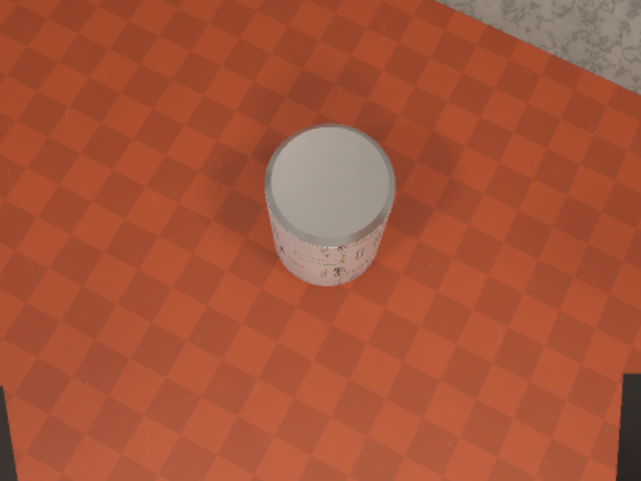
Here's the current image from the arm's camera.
How far is the can at x=329, y=201 from me, looking through this camera (meters)?

The depth is 0.397 m.

How far is the surface at x=313, y=233 from me, looking through this camera (meters)?

The depth is 0.392 m.

How far is the surface at x=299, y=261 from me, looking through this camera (meters)?

The depth is 0.446 m.

How far is the surface at x=538, y=466 from me, looking through this camera (meters)?

The depth is 0.465 m.

How far is the surface at x=404, y=44 from me, looking through this camera (meters)?

The depth is 0.549 m.

How far is the surface at x=96, y=266 from me, looking through this camera (meters)?

The depth is 0.499 m.

What's the camera's distance to the surface at x=426, y=365 (meters)?

Roughly 0.482 m.

Camera-to-surface at x=382, y=62 range (meters)?

The camera is 0.544 m from the surface at x=382, y=62.

